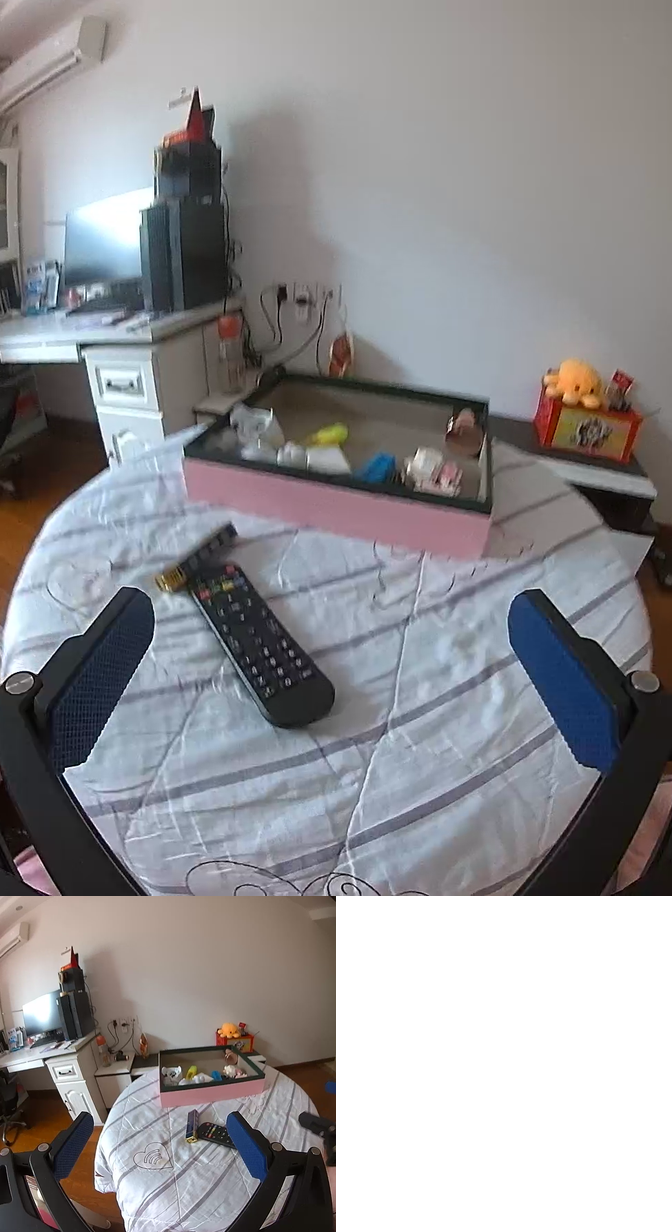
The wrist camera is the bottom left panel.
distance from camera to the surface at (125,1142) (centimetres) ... 28.4
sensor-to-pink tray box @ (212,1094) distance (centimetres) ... 37.5
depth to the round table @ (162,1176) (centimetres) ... 21.4
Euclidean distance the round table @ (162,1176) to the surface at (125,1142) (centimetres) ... 10.7
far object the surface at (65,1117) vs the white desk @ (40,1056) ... surface at (65,1117)
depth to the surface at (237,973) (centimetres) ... 128.1
